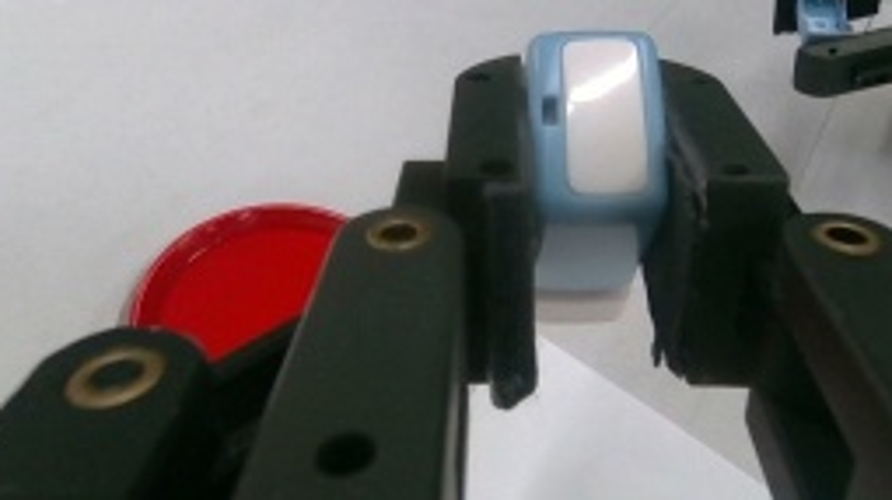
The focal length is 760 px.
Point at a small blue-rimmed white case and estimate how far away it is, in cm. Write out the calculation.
Location: (592, 68)
Endpoints: (591, 34), (604, 292)
Size in pixels = sqrt((604 - 591)**2 + (292 - 34)**2) = 258 px
Actual size ~ 3.6 cm
Depth = focal length * actual size / size in pixels = 760 * 3.6 / 258 = 10.6 cm
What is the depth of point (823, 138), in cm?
34.8
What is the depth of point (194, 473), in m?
0.060
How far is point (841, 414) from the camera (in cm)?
6.5
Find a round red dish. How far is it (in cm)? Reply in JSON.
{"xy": [225, 284], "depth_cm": 20.3}
